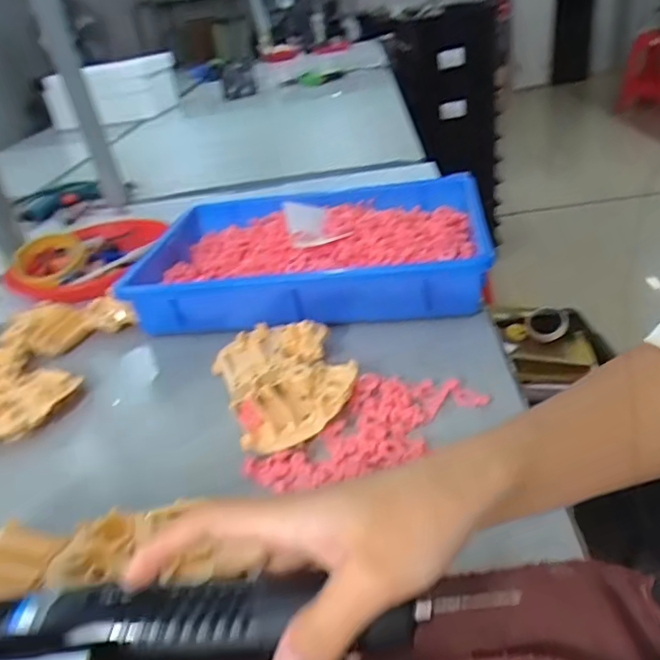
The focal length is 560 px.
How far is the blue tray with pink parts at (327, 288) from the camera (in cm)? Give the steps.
Edges: (114, 288), (495, 247)
Actual span ≈ 42.6 cm
Span in the image = √((495 − 114)² + (288 − 247)²) = 383 px
Depth = focal length × actual span / span in the image = 560 × 42.6 / 383 = 62.3 cm
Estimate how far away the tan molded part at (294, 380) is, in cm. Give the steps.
Edges: (233, 410), (356, 362)
Actual span ≈ 10.8 cm
Span in the image = √((356 − 233)² + (410 − 362)²) = 132 px
Depth = focal length × actual span / span in the image = 560 × 10.8 / 132 = 45.8 cm
